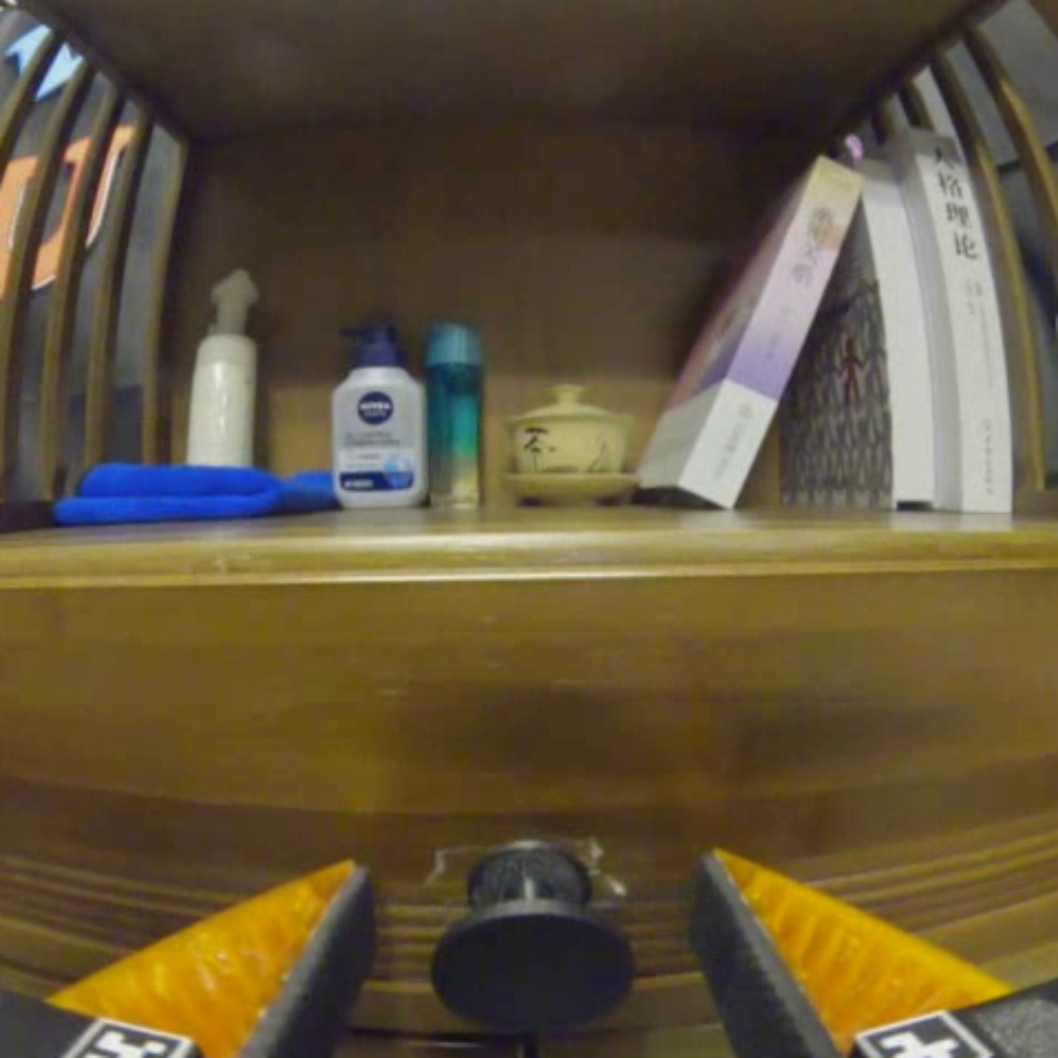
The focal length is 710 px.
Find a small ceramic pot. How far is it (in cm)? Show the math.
Pixel: (568, 438)
Edges: (509, 428), (630, 428)
Size in the image = 630 − 509 = 121 px
Physical size ≈ 9.0 cm
Distance from the camera = focal length × physical size ÷ size in the image = 710 × 9.0 ÷ 121 = 52.8 cm
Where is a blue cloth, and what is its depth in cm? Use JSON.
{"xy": [135, 493], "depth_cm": 37.0}
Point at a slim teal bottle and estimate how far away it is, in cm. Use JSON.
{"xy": [451, 343], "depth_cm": 50.4}
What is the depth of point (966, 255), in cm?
32.1
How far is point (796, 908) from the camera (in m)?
0.121
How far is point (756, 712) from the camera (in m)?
0.158
